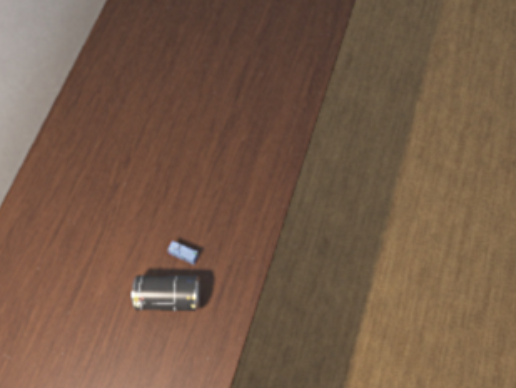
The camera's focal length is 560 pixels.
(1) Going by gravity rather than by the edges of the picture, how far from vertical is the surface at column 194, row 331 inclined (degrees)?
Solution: 90 deg.
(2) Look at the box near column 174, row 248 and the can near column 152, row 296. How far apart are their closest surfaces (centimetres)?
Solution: 3 cm.
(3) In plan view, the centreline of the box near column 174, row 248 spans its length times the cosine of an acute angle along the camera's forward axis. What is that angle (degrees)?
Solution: 67 deg.
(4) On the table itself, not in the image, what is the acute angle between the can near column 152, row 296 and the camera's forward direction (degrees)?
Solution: 89 deg.
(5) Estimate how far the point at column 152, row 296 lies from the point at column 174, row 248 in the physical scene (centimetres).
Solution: 11 cm.
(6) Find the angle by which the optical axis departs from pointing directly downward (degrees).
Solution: 23 deg.
